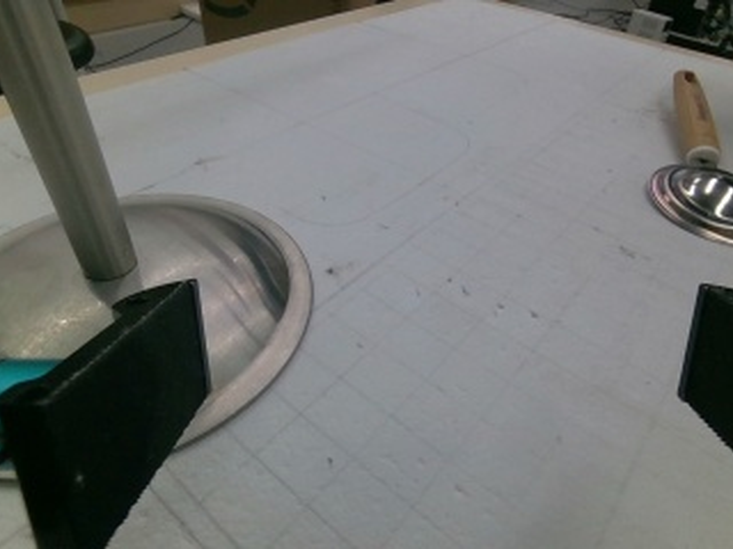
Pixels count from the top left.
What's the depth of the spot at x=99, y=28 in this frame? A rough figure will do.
81in.
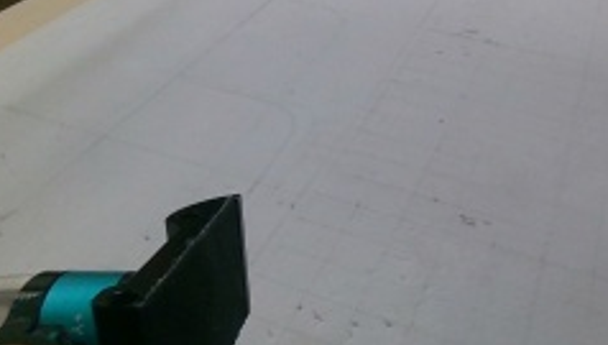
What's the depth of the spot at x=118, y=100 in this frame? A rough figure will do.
14in.
